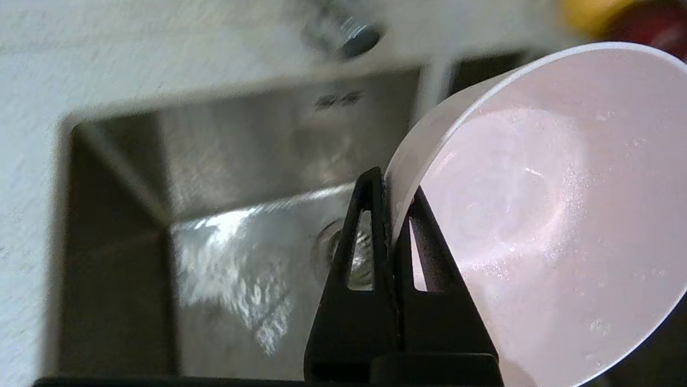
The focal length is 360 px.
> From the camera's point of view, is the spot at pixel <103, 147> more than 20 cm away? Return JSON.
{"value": true}
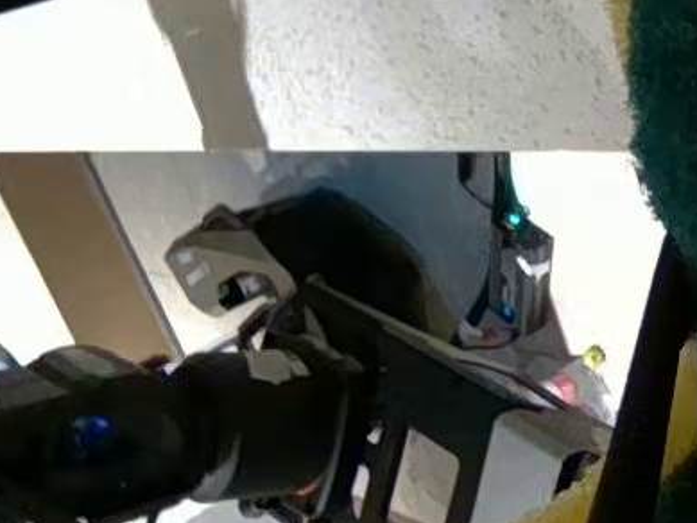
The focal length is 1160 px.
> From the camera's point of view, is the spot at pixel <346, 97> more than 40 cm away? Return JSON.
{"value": true}
